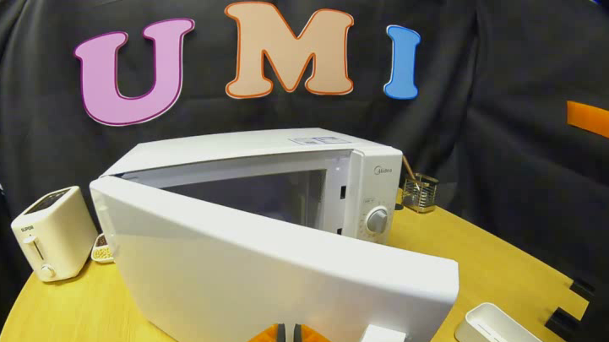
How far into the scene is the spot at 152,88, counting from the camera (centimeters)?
The depth is 54.6 centimeters.
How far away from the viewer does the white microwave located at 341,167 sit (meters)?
The white microwave located at 341,167 sits about 0.370 meters away.
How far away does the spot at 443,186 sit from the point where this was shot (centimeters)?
Maybe 95.7 centimeters.
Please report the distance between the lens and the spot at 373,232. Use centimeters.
Around 40.4 centimeters.
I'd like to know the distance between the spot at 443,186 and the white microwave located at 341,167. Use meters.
roughly 0.768 meters
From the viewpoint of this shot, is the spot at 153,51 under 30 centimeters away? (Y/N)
N
